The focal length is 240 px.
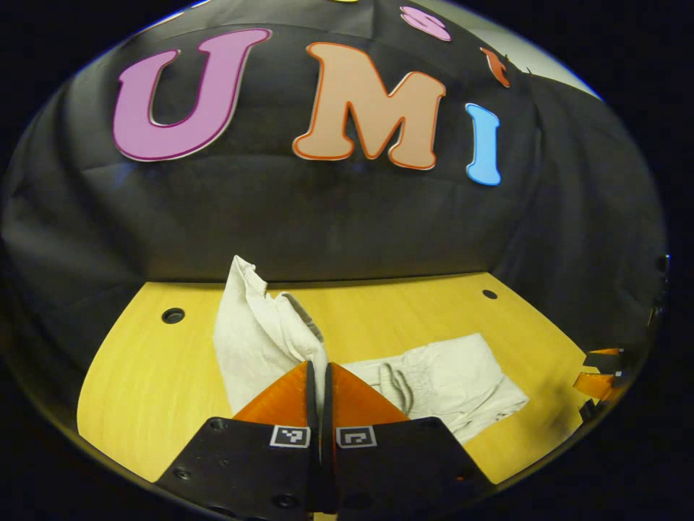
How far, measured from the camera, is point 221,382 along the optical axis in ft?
0.85

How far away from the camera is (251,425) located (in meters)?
0.06

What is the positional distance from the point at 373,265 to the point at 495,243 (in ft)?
1.55

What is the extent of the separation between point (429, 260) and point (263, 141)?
1.738 ft

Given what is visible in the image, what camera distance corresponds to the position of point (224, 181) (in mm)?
347

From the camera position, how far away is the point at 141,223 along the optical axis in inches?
12.43

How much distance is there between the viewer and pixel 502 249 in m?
0.71

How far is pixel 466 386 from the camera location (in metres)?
0.27

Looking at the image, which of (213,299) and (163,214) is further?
(213,299)

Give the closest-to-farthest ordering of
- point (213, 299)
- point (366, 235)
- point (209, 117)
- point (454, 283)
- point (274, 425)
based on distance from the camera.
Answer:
point (274, 425) < point (209, 117) < point (213, 299) < point (366, 235) < point (454, 283)

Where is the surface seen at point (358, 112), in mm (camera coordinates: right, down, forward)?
(31, -314, 351)

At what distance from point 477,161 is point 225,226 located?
0.64 metres

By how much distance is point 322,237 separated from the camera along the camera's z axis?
48.4 centimetres

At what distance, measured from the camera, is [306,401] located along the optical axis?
8.7 cm

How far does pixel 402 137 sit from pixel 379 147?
6.2 centimetres

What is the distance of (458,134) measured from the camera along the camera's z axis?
442 mm

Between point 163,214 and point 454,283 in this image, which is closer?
point 163,214

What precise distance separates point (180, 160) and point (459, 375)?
61.1 centimetres

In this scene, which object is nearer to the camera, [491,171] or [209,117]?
[209,117]

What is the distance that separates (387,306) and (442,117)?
0.52 m

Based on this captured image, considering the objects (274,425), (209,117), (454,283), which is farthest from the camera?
(454,283)

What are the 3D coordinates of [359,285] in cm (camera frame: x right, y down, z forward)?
(3.2, 7.0, 56.6)

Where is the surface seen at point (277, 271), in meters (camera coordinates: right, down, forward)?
(-0.153, 0.028, 0.496)
